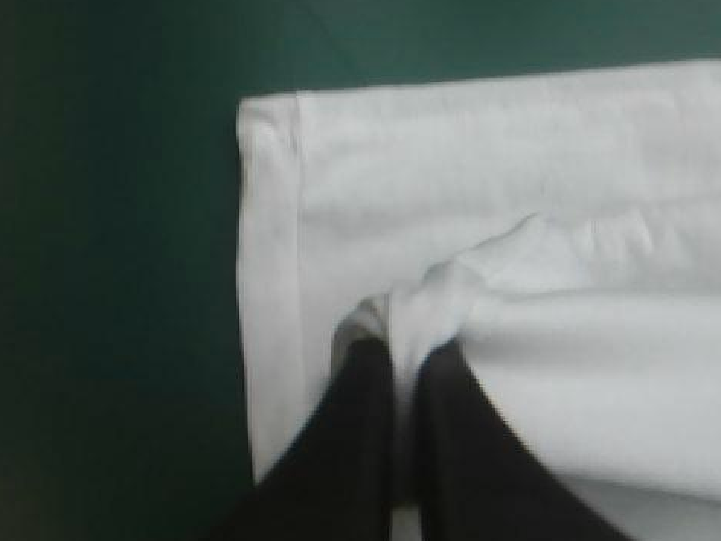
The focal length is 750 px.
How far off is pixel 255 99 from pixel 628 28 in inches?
5.60

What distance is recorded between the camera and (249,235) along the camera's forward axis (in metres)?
0.24

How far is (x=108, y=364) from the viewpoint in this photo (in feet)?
0.76

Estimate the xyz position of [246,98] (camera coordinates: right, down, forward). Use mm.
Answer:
(-39, -59, 255)

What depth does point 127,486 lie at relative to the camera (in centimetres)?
22.4

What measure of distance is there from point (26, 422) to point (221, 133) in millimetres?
104

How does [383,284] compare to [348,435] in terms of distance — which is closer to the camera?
[348,435]

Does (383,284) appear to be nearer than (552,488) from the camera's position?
No

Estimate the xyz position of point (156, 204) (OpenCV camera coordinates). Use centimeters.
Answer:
(-6.5, -2.1, 24.4)

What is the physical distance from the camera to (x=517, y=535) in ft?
0.23

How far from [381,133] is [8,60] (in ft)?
0.41

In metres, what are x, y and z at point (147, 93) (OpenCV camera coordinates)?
(-0.071, -0.059, 0.253)

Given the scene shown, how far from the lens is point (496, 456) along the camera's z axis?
8.4cm

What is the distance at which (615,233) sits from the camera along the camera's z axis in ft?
0.78

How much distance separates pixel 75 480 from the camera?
0.22 m

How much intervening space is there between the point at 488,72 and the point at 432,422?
196 millimetres

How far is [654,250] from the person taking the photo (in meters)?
0.23

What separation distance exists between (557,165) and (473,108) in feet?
0.11

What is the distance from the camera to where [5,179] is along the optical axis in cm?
24.2

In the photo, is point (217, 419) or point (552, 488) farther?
point (217, 419)

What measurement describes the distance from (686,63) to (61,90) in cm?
21.6
